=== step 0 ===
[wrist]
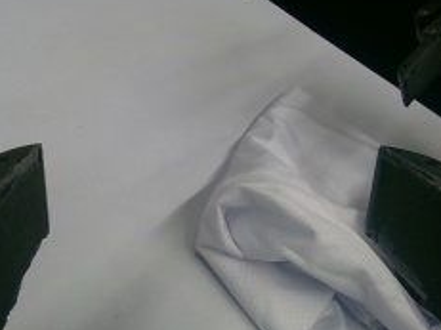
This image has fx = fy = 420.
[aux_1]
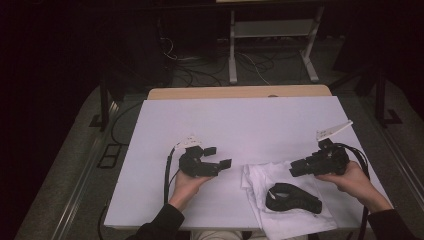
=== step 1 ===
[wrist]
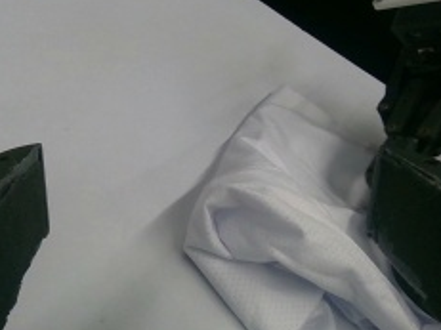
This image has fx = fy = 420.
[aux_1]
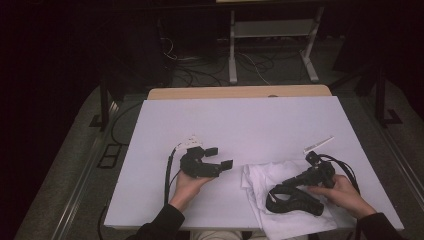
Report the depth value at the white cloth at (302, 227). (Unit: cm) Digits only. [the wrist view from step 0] 18.6
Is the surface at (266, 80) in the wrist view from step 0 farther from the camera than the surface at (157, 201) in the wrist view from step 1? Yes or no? Yes
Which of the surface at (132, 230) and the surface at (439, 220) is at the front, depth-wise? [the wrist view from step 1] surface at (439, 220)
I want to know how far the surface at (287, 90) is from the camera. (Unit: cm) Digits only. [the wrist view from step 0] 36.2
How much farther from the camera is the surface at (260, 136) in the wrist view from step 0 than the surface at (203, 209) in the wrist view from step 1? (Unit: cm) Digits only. 10.1
